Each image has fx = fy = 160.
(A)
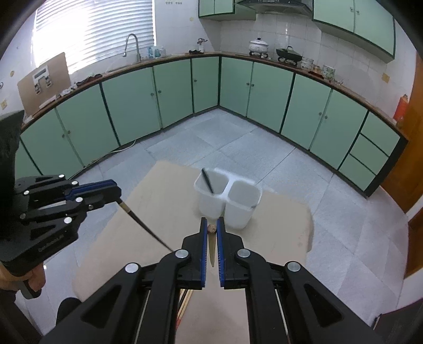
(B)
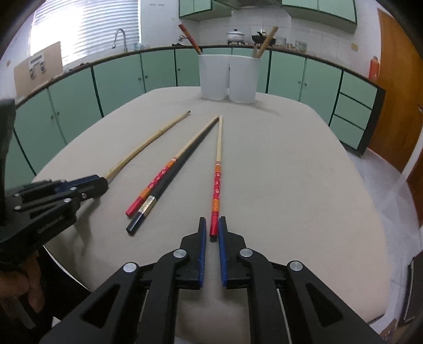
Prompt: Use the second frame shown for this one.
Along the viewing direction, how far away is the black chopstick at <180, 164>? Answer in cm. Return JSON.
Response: {"value_cm": 18.1}

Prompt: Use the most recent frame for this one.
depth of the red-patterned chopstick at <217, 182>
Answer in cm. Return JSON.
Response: {"value_cm": 15.5}

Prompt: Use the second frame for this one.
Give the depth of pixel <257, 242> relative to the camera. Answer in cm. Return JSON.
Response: {"value_cm": 11.7}

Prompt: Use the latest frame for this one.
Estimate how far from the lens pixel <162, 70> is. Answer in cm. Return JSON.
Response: {"value_cm": 138.8}

